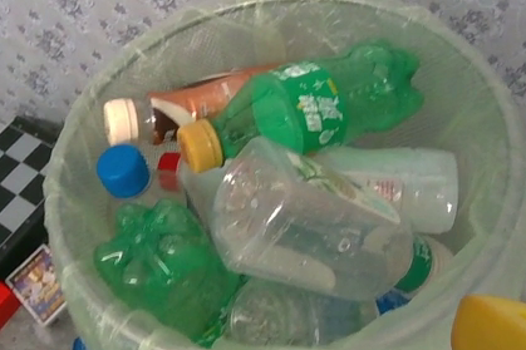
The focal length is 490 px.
If you listed the objects in the order a Hebrew reader scans a line, which comes last, the blue cap located at 123,172 or the small card located at 34,282? the small card
To tow the blue cap located at 123,172 farther from the small card located at 34,282, which way should the robot drag it, right or left? right
In a depth image where larger numbers mean farther from the camera, which would have the smaller value, the blue cap located at 123,172 or the small card located at 34,282? the blue cap
Would the small card located at 34,282 need a longer hook than the blue cap located at 123,172 to pull it in to the camera? yes
